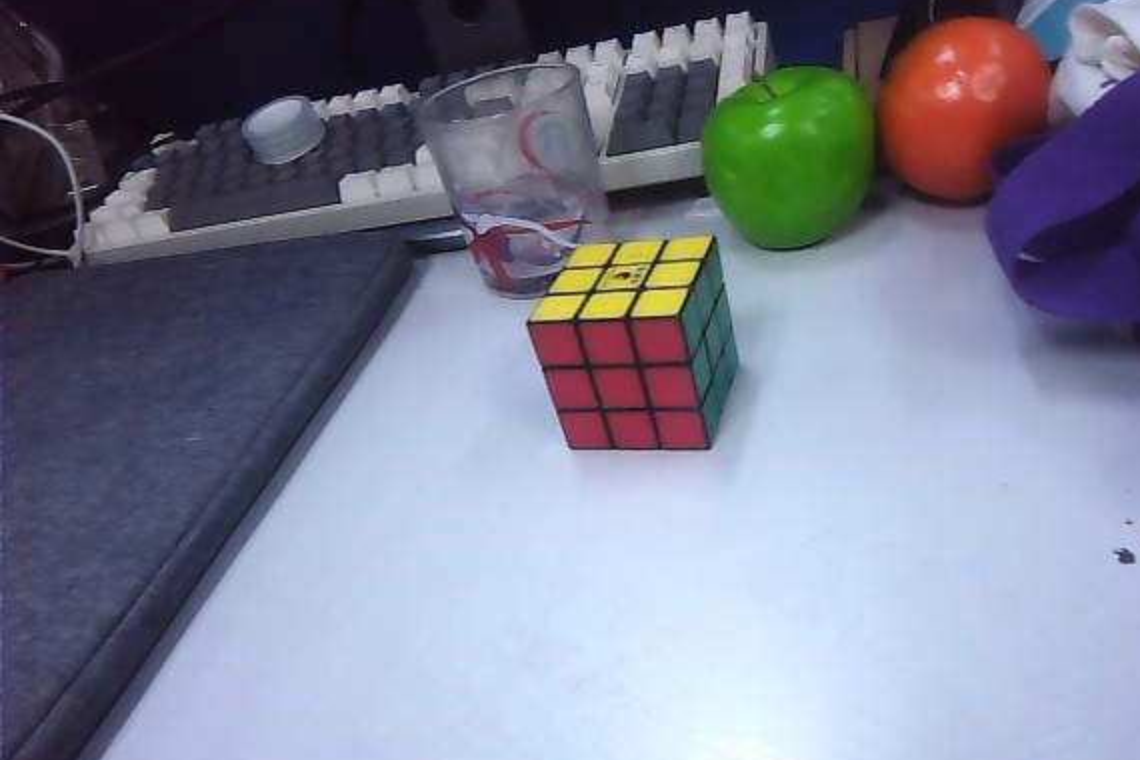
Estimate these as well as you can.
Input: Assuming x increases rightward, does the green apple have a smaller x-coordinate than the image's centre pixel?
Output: no
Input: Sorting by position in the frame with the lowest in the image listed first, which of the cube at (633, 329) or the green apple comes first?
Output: the cube
